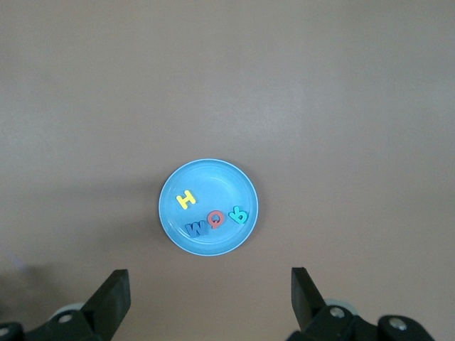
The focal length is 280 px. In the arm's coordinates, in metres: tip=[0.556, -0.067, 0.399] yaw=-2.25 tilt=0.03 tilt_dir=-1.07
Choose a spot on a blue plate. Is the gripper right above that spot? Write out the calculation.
Blue plate: pixel (213, 186)
Spot straight below the gripper: (220, 183)
Error right in the image ≈ -0.013 m
Error up in the image ≈ -0.006 m
Image right, in the arm's axes = (cos(yaw), sin(yaw)) = (cos(-2.25), sin(-2.25)) = (-0.628, -0.778)
Image up, in the arm's axes = (-sin(yaw), cos(yaw)) = (0.778, -0.628)
Move = error right × image right + error up × image up = -0.013 × (-0.628, -0.778) + (-0.006) × (0.778, -0.628) = (0.003, 0.014) m
Goal = tip + move = (0.556, -0.067) + (0.003, 0.014) = (0.559, -0.053) m
Distance to move = √(0.003² + 0.014²) = 0.014 m
Lined up (within 0.02 m)? 0.014 < 0.02, so yes
